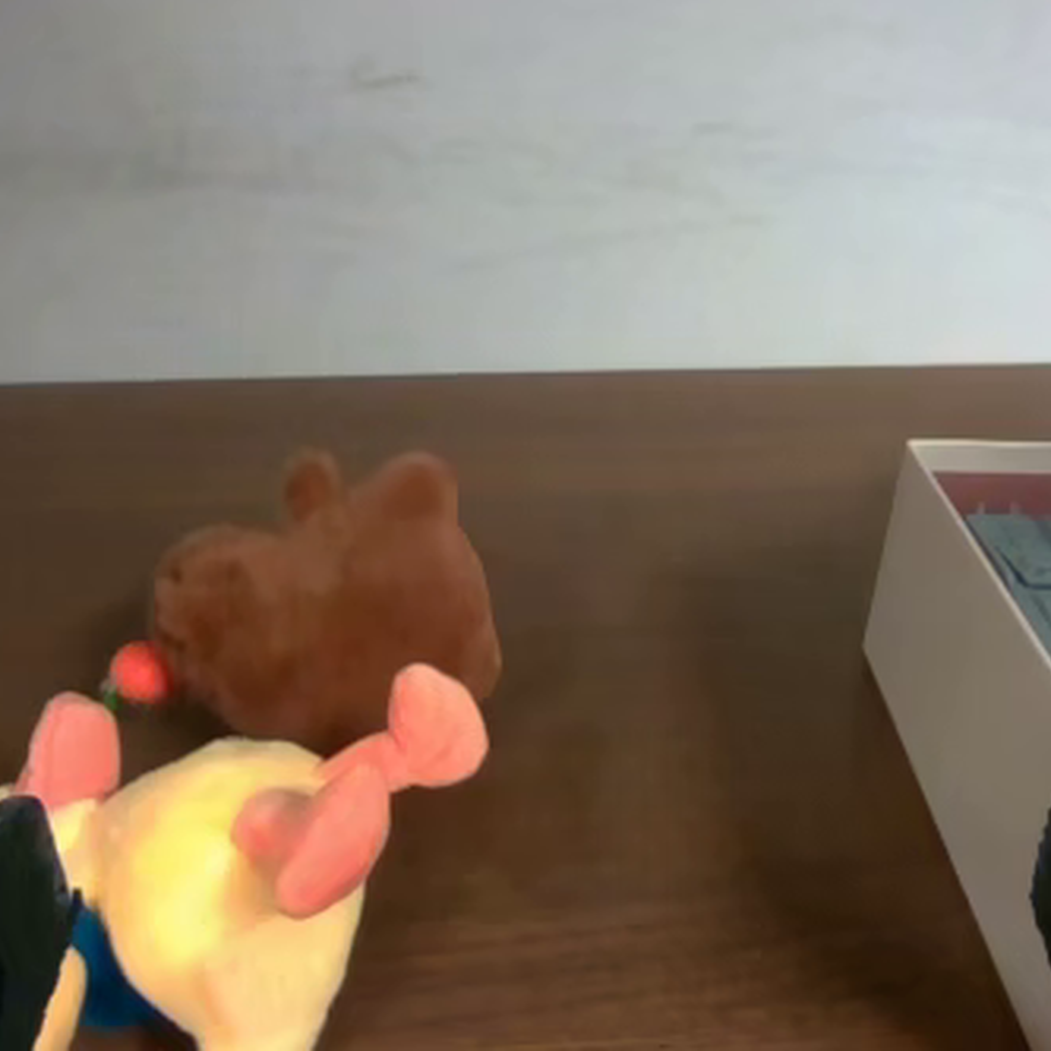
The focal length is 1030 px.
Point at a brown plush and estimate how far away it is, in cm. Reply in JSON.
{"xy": [317, 604], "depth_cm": 32.3}
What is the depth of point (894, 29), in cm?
55.4
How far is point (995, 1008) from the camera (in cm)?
27.0
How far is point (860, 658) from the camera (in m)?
0.396
